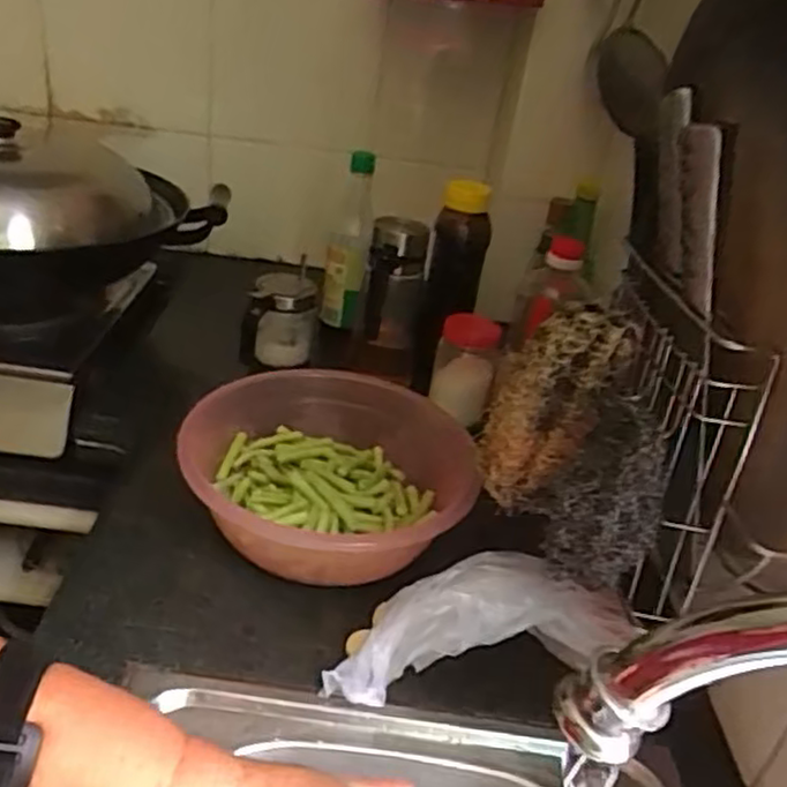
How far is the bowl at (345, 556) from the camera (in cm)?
70.4
